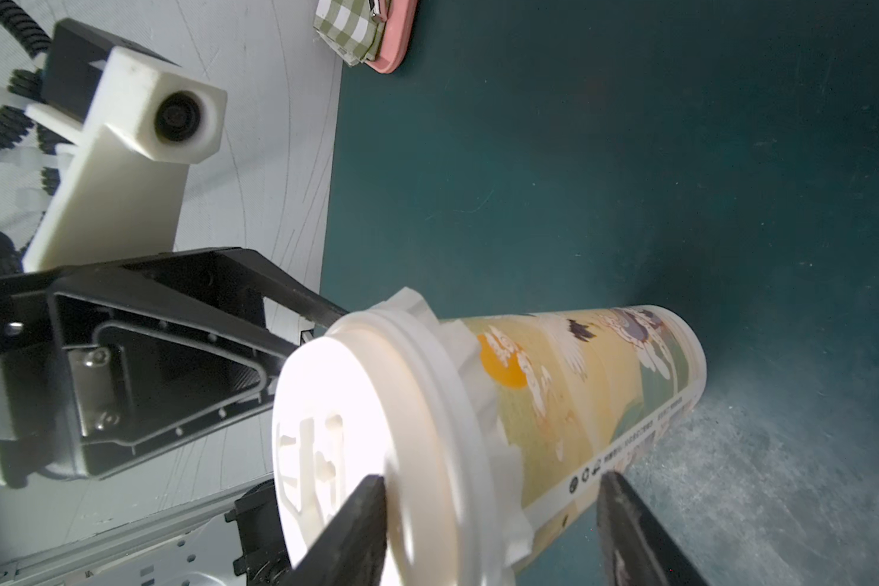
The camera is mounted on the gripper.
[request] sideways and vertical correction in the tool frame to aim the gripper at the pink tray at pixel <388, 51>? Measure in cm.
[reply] left by 9.9 cm / up by 9.6 cm
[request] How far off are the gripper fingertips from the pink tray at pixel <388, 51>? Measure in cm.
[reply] 42.7 cm
